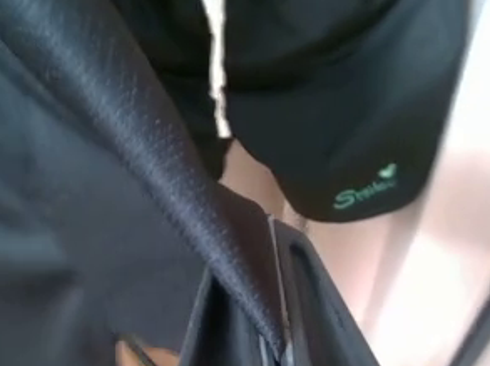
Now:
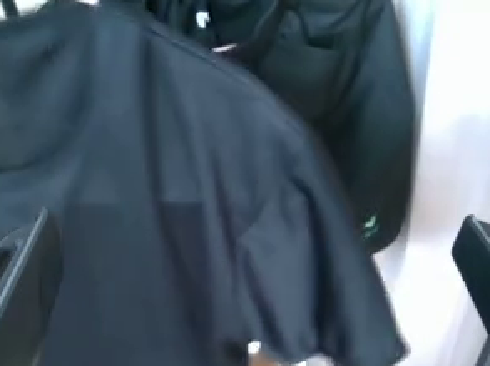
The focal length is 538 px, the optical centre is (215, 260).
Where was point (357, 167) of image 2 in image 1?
[386, 97]
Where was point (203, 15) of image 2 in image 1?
out of view
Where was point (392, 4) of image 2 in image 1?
out of view
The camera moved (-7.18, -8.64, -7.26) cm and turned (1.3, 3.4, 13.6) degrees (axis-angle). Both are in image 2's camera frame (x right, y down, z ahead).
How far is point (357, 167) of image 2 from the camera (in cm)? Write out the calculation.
Match in image 1: (386, 97)
Lens distortion: small
Without the rotation = (386, 97) rotated by (-1.3, -3.4, -13.6) degrees = (310, 81)
Disparity in y = 81 - 167 = -86 px
Pixels from centre = 81 - 260 = -179 px
Depth = (focal length · move down - pixels from centre · move ahead) / disparity = (538 · (-8.64) - (-179) · (-7.26)) / (-86) = (-4648.32 - 1299.54) / (-86) = -5947.86 / (-86) = 69.2 cm
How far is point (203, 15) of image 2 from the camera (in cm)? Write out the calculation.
Match in image 1: out of view, so can't triangulate
Depth ≈ 58.3 cm
